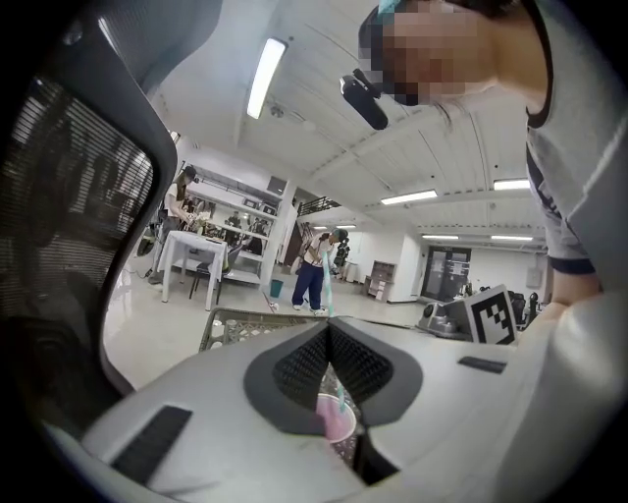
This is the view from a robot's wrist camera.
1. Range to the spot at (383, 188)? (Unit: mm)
about 3077 millimetres
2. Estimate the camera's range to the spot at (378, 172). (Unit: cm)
about 260.5 centimetres
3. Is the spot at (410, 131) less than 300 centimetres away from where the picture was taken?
yes
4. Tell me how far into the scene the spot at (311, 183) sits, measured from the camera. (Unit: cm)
about 328.4 centimetres
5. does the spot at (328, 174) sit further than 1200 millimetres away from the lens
yes
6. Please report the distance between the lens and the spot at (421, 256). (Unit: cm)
about 483.2 centimetres
